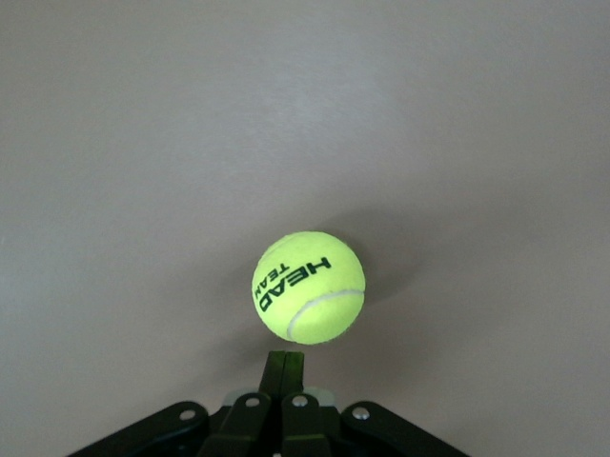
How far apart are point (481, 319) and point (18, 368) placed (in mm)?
338

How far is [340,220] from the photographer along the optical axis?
23.7cm

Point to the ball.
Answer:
(307, 286)

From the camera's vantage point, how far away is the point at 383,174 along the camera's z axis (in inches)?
8.91

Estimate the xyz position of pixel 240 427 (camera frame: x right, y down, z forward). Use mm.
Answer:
(-19, 54, 101)

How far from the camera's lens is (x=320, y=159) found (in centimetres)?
22.7

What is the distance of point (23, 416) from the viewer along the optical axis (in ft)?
0.933

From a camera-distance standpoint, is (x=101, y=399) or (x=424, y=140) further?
(x=101, y=399)

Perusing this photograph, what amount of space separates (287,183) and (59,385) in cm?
23.1

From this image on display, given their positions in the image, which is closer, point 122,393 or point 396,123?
point 396,123

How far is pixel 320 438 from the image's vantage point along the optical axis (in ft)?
0.302

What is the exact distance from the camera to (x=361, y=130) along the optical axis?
0.220 m

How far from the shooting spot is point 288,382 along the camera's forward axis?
0.439 ft

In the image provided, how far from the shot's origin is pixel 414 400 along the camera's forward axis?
26.1 centimetres

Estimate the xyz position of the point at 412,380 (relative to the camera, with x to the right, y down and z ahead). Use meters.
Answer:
(0.074, 0.105, 0.260)

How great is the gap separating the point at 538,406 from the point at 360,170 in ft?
0.678

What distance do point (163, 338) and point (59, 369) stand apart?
0.292 feet

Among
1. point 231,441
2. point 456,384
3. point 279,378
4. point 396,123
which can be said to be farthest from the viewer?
point 456,384
